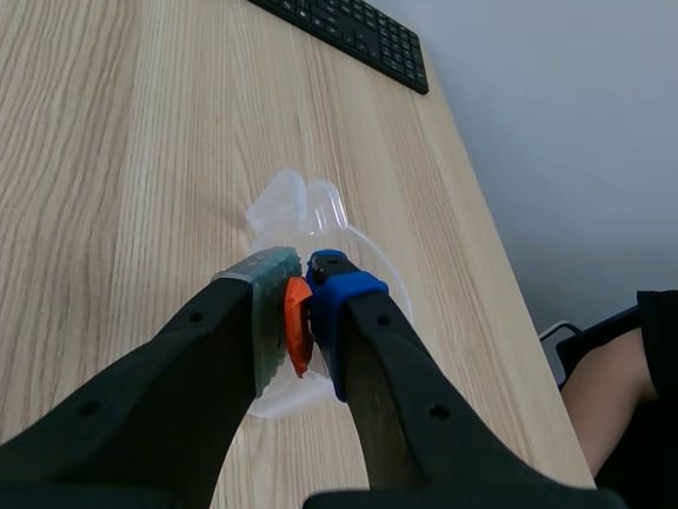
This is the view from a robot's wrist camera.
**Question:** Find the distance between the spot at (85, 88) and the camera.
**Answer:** Around 12.0in.

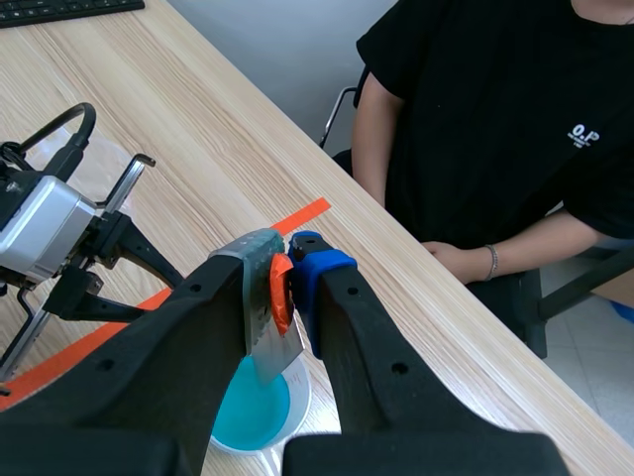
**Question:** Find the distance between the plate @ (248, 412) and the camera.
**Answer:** Around 14.1in.

